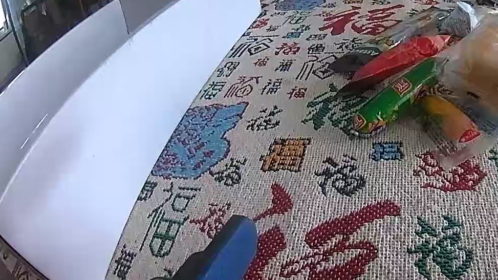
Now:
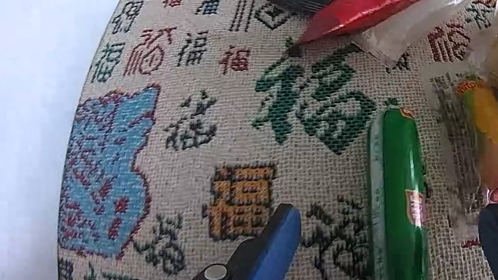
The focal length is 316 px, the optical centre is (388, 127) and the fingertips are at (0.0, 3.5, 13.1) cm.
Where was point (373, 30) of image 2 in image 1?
[387, 79]
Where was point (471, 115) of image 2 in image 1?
[429, 104]
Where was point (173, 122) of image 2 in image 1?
[253, 118]
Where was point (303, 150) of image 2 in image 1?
[328, 133]
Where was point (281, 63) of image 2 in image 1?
[324, 94]
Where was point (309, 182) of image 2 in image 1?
[328, 147]
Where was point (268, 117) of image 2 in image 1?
[311, 118]
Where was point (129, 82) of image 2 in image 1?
[227, 100]
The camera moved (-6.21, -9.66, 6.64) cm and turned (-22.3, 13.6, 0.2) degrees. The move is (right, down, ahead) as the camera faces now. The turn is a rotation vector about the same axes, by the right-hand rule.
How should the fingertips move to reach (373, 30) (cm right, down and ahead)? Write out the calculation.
Match in image 1: (387, 79)
Lens distortion: small
Corrected for the turn = (387, 79) rotated by (22.3, -13.6, -0.2) degrees = (303, -67)
Shift in y = -67 − 30 = -97 px
Pixels from centre = -67 − 127 = -194 px
Depth = (focal length × move down − pixels from centre × move ahead) ÷ shift = (316 × (-9.66) − (-194) × 6.64) ÷ (-97) = (-3052.56 − (-1288.16)) ÷ (-97) = -1764.4 ÷ (-97) = 18.2 cm
Right of the camera ≈ -0.9 cm
Down from the camera ≈ -5.7 cm
From the fingertips = (right, down, depth) − fingertips = (-0.9, -5.7, 18.2) − (0.0, 3.5, 13.1) = (-0.9, -9.2, 5.1) cm
Between the fingers? no
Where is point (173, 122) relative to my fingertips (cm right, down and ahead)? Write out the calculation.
Match in image 1: (253, 118)
Lens distortion: large, but it has little effect on this depth
Corrected for the turn = (253, 118) rotated by (22.3, -13.6, -0.2) degrees = (130, -25)
Shift in y = -25 − 122 = -147 px
Pixels from centre = -25 − 127 = -152 px
Depth = (focal length × move down − pixels from centre × move ahead) ÷ shift = (316 × (-9.66) − (-152) × 6.64) ÷ (-147) = (-3052.56 − (-1009.28)) ÷ (-147) = -2043.28 ÷ (-147) = 13.9 cm
Right of the camera ≈ -11.4 cm
Down from the camera ≈ -0.3 cm
From the fingertips = (right, down, depth) − fingertips = (-11.4, -0.3, 13.9) − (0.0, 3.5, 13.1) = (-11.4, -3.8, 0.8) cm
Between the fingers? no
